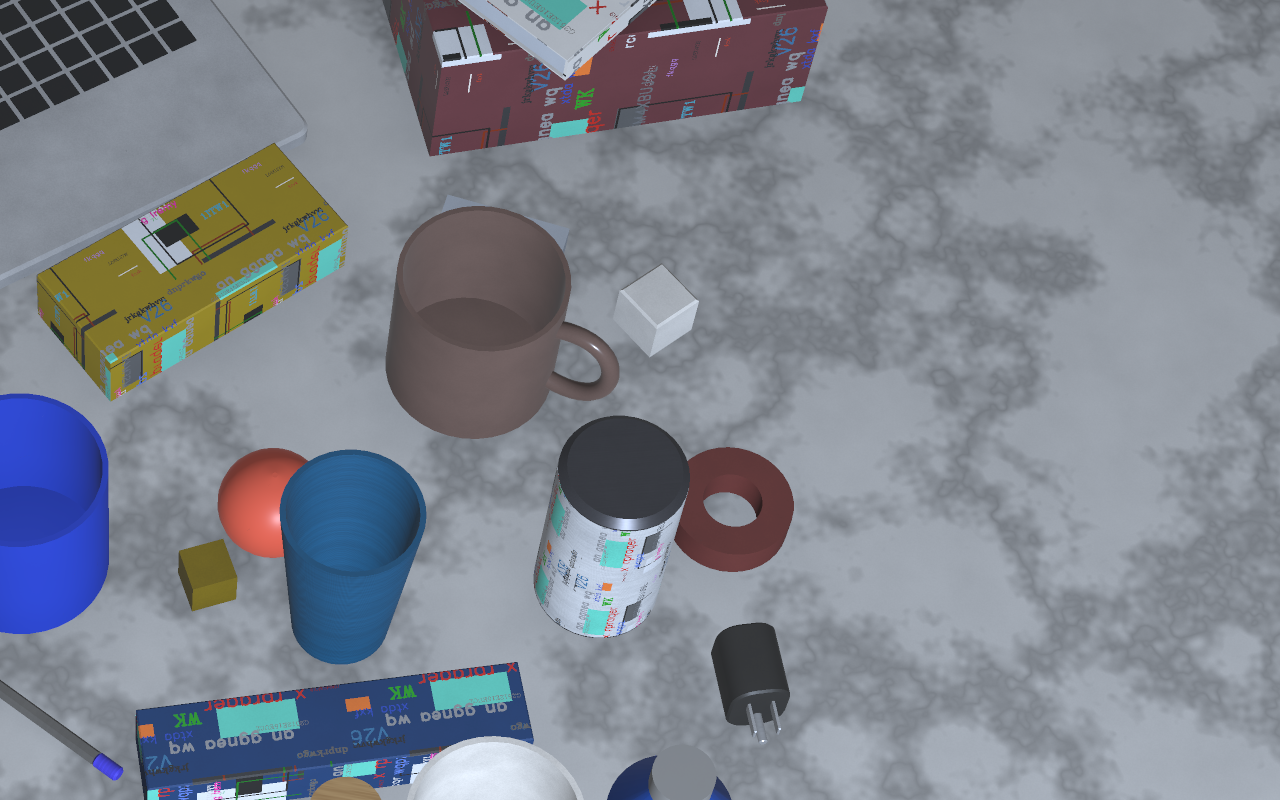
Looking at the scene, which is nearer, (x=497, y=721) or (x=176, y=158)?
(x=497, y=721)

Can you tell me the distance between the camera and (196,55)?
1842 millimetres

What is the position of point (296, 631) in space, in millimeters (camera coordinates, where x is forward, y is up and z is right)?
(1658, -118, -175)

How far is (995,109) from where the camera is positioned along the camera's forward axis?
6.284ft

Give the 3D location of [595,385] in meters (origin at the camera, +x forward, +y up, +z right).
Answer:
(1.730, 0.008, -0.024)

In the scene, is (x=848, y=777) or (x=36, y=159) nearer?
(x=848, y=777)

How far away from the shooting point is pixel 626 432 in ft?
5.309

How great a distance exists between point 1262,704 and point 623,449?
0.383 m

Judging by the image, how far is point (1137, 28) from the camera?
6.441 feet

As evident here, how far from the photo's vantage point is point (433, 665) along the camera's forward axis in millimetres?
1672

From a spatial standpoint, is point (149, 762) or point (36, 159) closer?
point (149, 762)

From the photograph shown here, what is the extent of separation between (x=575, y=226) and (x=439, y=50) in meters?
0.132

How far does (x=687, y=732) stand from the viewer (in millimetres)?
1672

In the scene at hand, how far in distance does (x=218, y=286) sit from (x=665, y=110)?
29.5 centimetres

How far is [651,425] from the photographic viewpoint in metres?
1.623

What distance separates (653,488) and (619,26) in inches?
12.21

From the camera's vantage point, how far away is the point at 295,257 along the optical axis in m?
1.747

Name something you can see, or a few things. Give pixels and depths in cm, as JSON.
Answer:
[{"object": "cube", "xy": [655, 310], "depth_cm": 176.9}]
